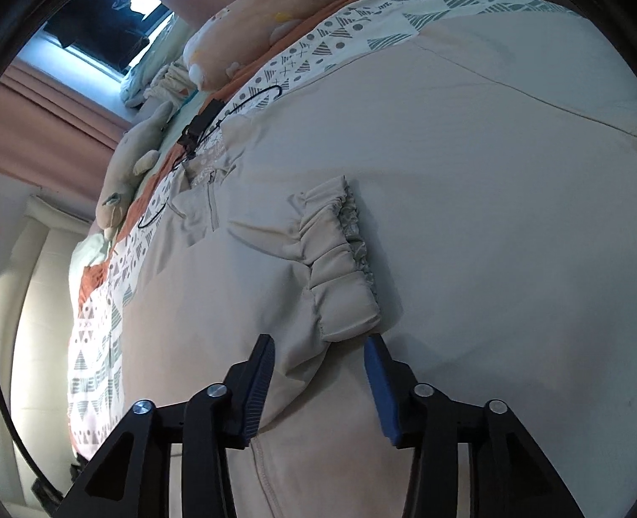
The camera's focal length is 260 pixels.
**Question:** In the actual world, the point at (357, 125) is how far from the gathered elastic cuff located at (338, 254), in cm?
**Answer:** Close to 13.2cm.

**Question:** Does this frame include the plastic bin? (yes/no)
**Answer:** No.

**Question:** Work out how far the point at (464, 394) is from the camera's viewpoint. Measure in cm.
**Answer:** Estimated at 9.1cm.

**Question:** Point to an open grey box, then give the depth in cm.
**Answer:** I don't see an open grey box.

